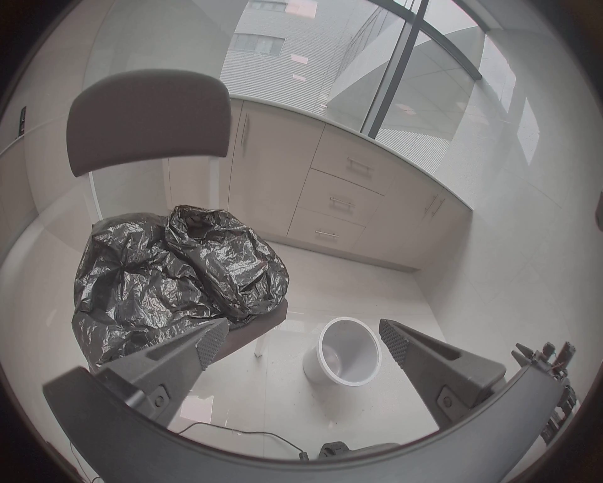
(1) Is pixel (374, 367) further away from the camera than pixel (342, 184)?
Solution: no
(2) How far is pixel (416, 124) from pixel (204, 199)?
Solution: 162.2 centimeters
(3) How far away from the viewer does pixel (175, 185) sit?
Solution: 76.0 centimeters
